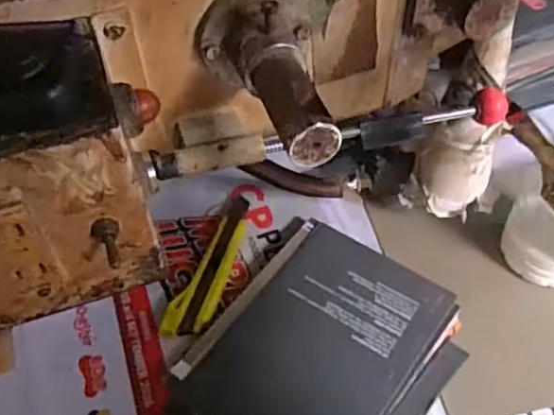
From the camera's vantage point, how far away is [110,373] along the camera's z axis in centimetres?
52.5

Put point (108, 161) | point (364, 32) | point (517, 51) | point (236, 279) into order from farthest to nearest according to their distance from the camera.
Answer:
1. point (517, 51)
2. point (236, 279)
3. point (364, 32)
4. point (108, 161)

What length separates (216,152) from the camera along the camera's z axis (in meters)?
0.386

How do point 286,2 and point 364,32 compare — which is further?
point 364,32

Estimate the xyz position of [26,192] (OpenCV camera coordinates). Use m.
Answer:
(-0.119, -0.007, 0.286)

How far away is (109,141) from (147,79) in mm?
109

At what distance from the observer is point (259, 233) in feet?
2.003

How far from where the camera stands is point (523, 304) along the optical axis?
560mm

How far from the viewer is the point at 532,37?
65.4 cm

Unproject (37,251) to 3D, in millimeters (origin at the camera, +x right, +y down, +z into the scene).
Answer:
(-127, 24, 317)

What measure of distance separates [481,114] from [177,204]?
0.344 meters

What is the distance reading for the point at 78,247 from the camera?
1.062ft

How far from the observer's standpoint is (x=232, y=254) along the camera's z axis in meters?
0.587

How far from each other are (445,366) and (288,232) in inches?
7.61

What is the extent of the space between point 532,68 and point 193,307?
1.505ft

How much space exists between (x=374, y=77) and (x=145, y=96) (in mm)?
187

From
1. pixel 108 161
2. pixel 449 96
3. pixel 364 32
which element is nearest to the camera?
pixel 108 161

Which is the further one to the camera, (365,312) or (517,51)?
(517,51)

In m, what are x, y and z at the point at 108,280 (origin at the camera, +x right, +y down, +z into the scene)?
(-0.102, 0.044, 0.362)

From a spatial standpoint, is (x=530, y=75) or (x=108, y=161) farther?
(x=530, y=75)

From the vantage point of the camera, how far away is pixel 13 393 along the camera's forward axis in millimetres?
514

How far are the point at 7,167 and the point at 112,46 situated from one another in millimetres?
113

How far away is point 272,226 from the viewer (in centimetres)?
61.7
